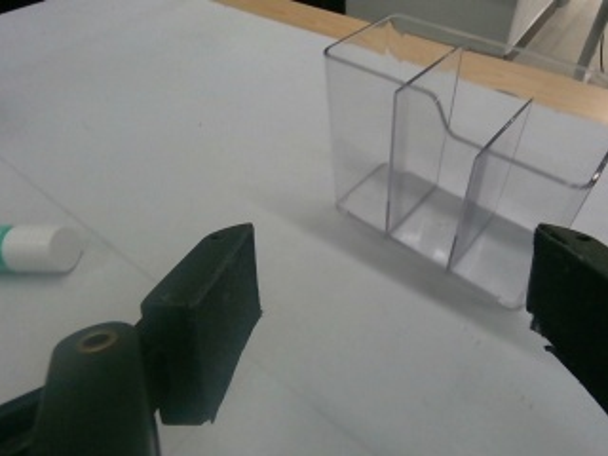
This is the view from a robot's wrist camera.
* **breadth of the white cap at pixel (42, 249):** 2.4 cm
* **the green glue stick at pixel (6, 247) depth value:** 21.5 cm
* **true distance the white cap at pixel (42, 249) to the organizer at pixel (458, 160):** 21.7 cm
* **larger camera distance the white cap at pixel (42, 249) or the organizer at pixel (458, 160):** the white cap
